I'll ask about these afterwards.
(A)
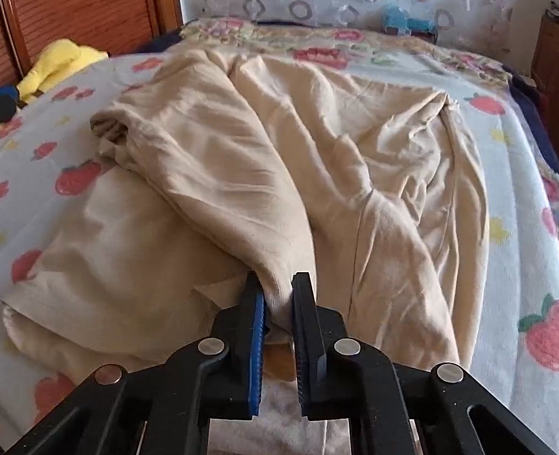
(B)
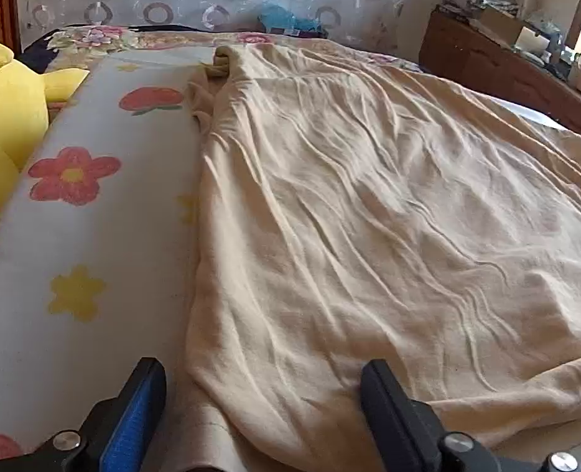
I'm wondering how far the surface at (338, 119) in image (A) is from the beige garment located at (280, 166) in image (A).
11.6 cm
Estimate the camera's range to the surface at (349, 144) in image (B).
22.7 cm
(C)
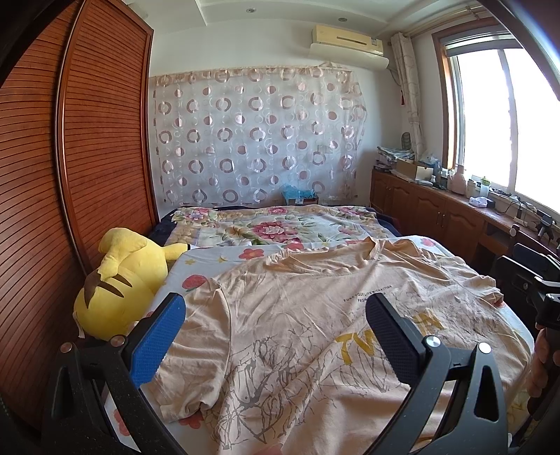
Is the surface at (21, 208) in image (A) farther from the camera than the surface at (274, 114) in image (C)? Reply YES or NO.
NO
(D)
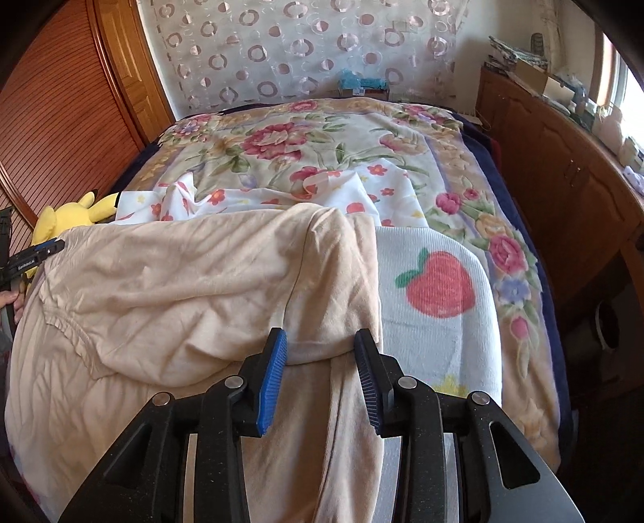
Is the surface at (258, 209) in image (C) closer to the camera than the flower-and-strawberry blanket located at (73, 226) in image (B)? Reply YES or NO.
NO
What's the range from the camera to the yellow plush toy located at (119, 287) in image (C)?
44.1 cm
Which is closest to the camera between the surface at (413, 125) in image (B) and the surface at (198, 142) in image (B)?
The surface at (198, 142) in image (B)
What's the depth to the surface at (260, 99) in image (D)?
150.8 cm
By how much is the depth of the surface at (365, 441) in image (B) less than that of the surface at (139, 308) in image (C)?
35.5 cm
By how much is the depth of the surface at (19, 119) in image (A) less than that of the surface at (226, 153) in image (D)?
44.0 cm
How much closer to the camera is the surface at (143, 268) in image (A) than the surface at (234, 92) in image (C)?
157.1 cm
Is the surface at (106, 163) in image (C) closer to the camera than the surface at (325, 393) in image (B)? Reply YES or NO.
NO
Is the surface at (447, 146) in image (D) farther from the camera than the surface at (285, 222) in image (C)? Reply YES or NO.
NO
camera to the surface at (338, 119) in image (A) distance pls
28.0 cm
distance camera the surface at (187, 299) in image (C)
33.0 cm
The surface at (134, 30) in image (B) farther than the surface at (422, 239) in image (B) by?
97.2 cm
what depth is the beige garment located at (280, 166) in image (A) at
19.4 cm
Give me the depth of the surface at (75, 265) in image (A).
16.5 cm
